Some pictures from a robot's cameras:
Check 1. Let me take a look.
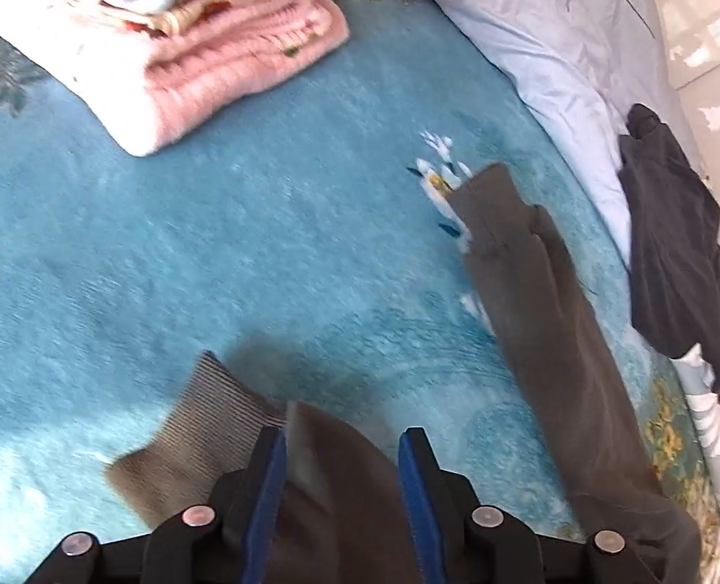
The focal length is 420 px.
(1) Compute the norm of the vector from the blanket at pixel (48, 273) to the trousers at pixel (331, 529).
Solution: 19 cm
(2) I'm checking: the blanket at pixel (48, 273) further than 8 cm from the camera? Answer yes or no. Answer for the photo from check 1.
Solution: yes
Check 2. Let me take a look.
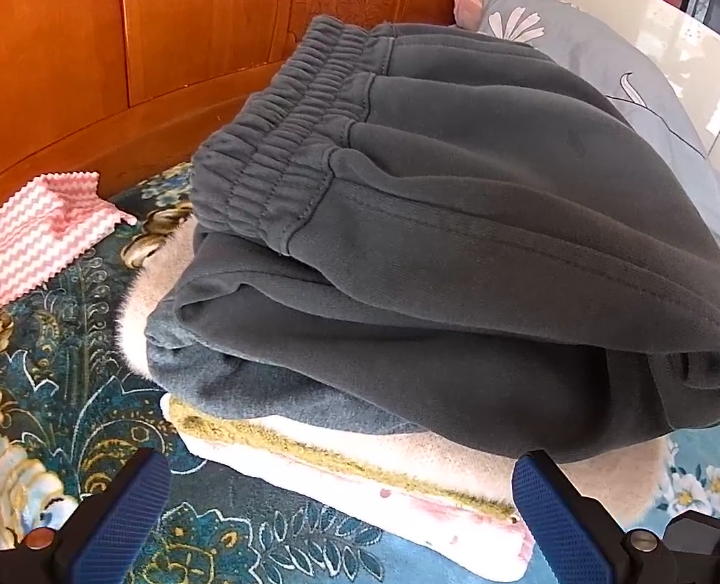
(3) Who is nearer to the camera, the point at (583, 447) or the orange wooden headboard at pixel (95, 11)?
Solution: the point at (583, 447)
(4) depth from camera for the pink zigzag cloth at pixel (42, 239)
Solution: 38 cm
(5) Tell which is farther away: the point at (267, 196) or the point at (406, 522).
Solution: the point at (406, 522)
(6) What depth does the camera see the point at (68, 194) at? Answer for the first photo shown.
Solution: 18 cm
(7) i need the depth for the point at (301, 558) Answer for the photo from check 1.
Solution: 17 cm
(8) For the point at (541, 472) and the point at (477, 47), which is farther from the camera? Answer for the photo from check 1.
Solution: the point at (477, 47)
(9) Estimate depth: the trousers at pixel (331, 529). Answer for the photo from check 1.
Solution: 18 cm
